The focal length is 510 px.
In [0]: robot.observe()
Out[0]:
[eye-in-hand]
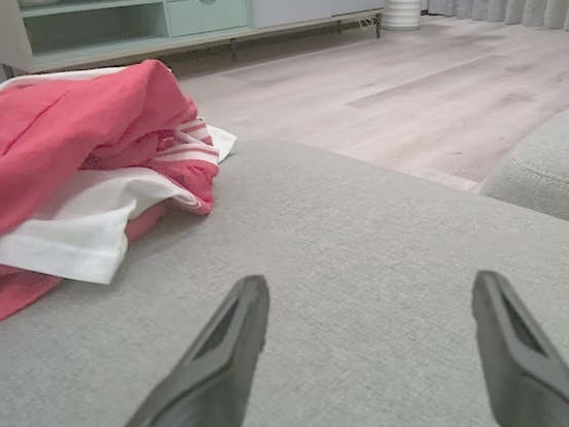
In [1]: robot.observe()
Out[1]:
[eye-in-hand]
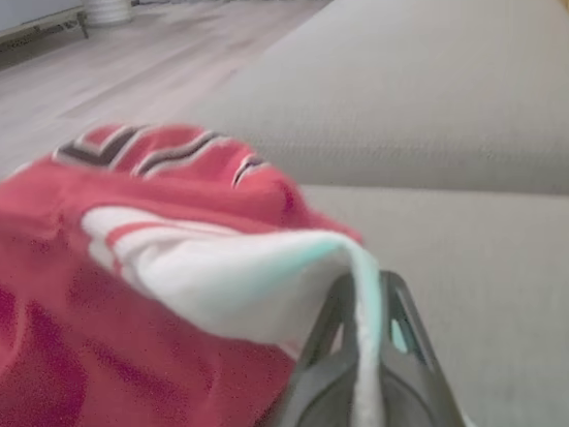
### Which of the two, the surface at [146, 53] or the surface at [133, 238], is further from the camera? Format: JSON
{"value": "surface at [146, 53]"}

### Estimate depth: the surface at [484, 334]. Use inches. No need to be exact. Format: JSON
{"value_in": 8}

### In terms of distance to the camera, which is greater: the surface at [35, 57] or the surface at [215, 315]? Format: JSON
{"value": "surface at [35, 57]"}

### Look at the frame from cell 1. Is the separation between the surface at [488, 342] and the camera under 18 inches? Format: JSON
{"value": true}

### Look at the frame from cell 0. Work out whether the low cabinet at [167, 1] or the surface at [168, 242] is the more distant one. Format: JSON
{"value": "low cabinet at [167, 1]"}

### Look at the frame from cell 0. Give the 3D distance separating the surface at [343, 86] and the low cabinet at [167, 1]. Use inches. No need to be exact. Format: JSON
{"value_in": 30}

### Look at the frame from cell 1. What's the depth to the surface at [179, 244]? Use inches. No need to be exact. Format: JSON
{"value_in": 4}

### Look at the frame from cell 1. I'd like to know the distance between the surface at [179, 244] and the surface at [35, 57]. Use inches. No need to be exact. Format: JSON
{"value_in": 119}

